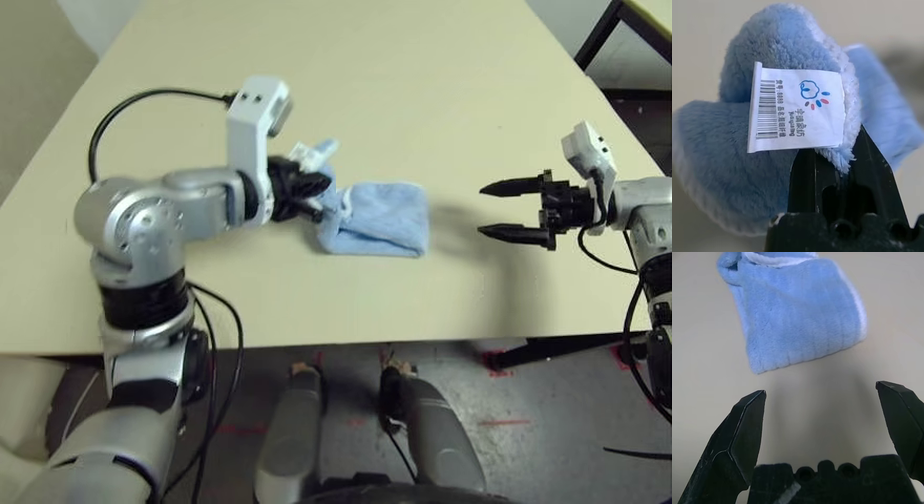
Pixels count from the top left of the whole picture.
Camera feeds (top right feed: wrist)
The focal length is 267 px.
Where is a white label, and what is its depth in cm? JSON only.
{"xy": [796, 108], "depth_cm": 10.4}
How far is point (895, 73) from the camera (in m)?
0.302
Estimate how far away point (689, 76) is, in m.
0.227
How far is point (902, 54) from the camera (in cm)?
31.8
